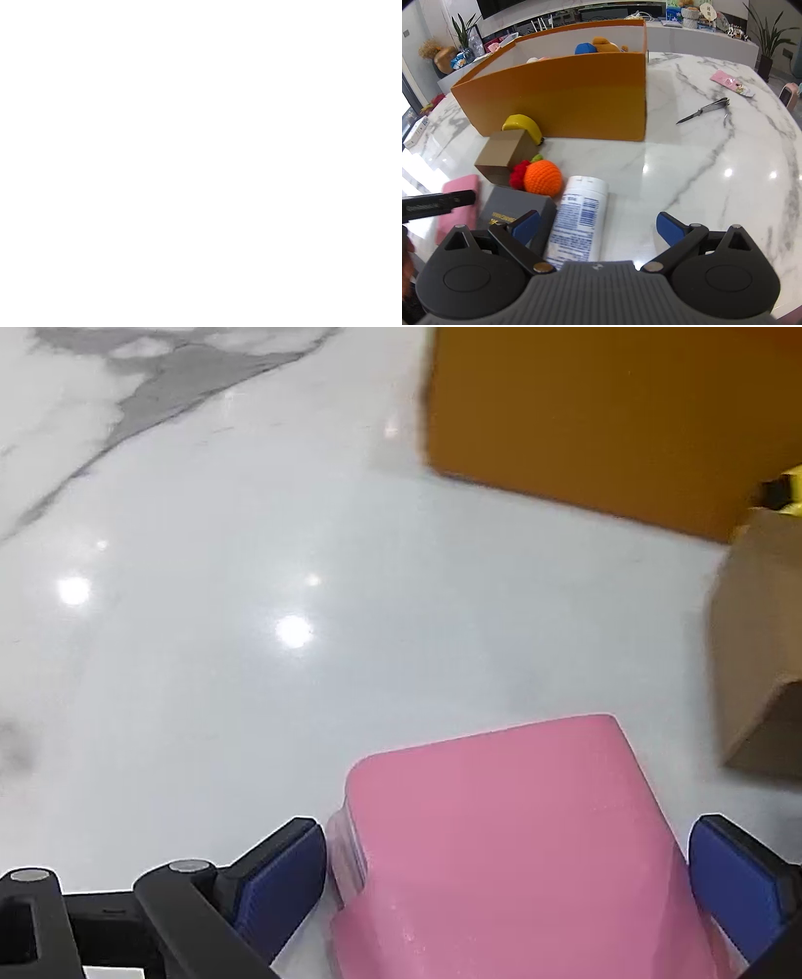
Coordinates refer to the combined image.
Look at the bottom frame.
Prompt: Compute the depth of the marble table seen at 136,513 in camera coordinates. Round it.
Response: approx. 9 inches

Prompt: does pixel 83,432 exceed 5 inches in distance from the camera
Response: yes

Prompt: Distance of pixel 52,937 from the lens? Round it.
Response: approx. 3 inches

Prompt: At what distance from the camera does pixel 370,451 appear? Round it.
Response: approx. 9 inches

Prompt: How far from the camera would you say pixel 342,655 is? Round it.
Response: approx. 7 inches

